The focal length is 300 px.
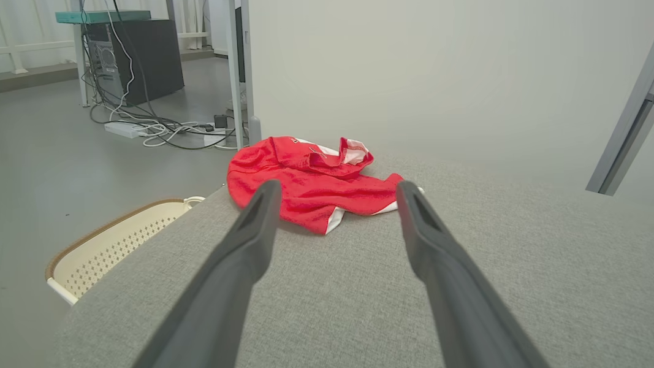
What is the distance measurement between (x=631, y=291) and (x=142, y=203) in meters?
1.18

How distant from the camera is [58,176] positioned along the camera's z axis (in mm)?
1189

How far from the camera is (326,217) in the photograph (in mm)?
318

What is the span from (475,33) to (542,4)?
5.41 inches

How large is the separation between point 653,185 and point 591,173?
13.0 centimetres

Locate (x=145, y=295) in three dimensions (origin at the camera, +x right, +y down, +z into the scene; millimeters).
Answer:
(-158, 97, 270)

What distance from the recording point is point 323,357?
21.7cm

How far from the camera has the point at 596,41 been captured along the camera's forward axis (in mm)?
541

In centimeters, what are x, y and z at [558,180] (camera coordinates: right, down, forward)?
(56.6, -0.8, 68.2)

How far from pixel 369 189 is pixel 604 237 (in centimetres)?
27.6

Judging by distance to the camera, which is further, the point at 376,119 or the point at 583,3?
the point at 376,119

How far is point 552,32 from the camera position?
569 mm

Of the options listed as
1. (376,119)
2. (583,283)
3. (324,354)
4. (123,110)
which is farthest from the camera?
(123,110)

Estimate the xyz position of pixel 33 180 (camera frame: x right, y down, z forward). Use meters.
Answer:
(-1.132, -0.015, 1.169)

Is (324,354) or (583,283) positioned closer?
(324,354)

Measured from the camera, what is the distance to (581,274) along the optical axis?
26.6 cm

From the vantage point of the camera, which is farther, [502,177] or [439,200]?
[502,177]

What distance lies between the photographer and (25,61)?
7.187 feet

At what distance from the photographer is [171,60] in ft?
6.32

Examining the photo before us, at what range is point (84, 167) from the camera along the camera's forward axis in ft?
4.08

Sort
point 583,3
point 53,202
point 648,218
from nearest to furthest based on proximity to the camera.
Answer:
point 648,218, point 583,3, point 53,202

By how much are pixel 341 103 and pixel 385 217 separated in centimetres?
58.8

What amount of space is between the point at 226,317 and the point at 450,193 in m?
0.38
